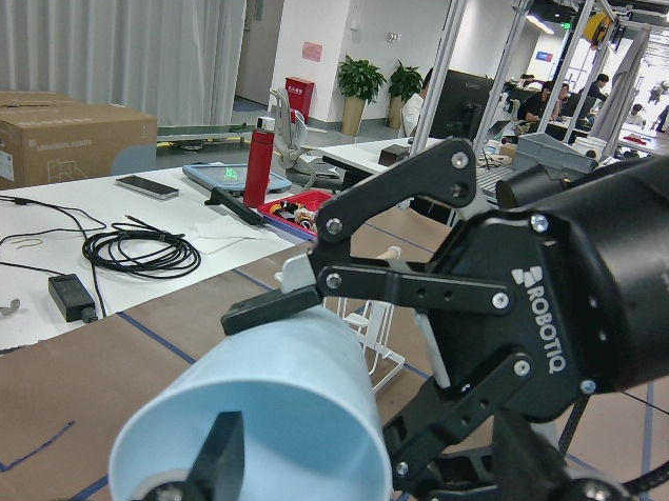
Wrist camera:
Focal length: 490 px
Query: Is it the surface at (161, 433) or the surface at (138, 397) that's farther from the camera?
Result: the surface at (138, 397)
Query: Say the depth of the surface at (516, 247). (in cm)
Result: 17.0 cm
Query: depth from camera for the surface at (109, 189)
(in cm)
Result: 131.5 cm
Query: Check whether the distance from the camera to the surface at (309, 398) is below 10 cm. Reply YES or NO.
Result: NO
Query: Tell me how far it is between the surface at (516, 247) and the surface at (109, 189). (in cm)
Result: 133.6 cm
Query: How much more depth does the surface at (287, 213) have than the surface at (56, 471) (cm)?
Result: 87.4 cm
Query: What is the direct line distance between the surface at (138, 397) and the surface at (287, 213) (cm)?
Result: 82.2 cm
